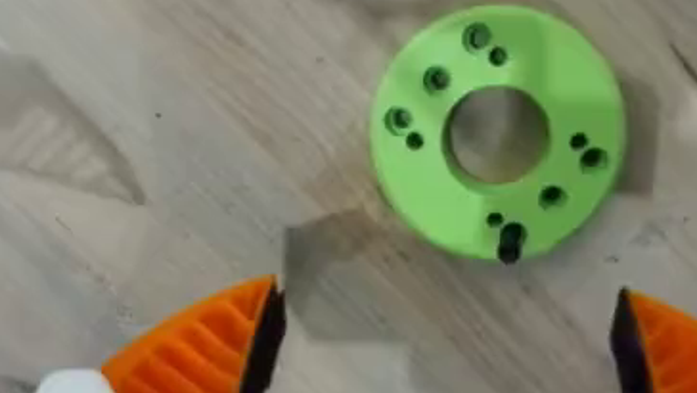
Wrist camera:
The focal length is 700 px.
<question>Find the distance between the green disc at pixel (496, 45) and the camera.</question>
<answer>About 23.4 centimetres from the camera.</answer>
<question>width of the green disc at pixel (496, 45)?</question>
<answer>8.7 centimetres wide.</answer>
